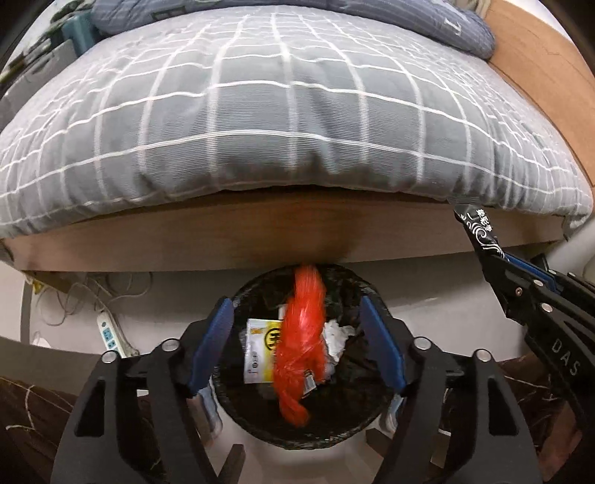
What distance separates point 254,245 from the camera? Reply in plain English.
I'd say 26.4 cm.
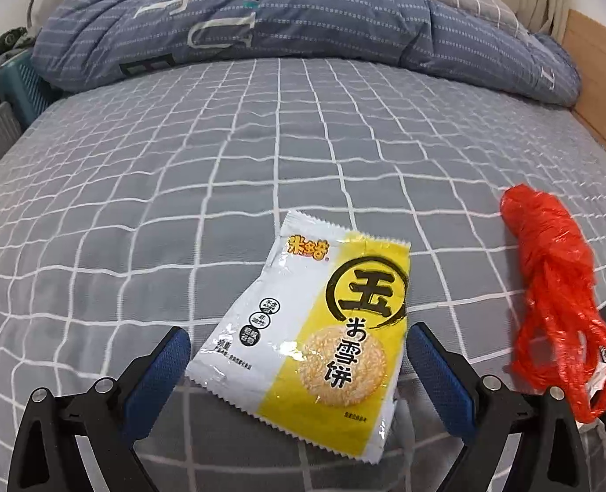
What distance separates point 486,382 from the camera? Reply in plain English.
I'd say 6.3 cm.
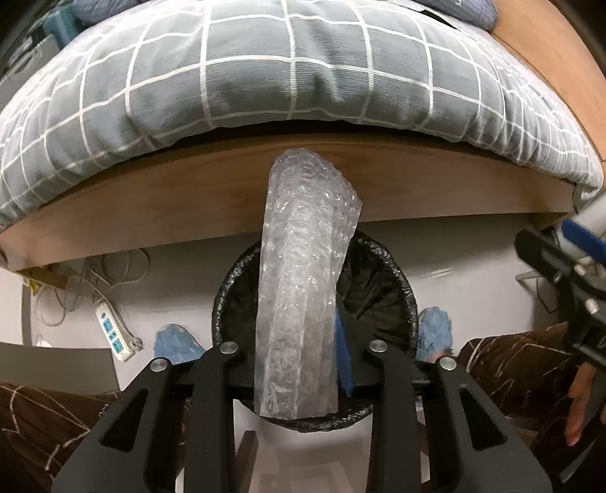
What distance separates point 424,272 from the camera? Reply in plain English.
I'd say 56.6 cm.
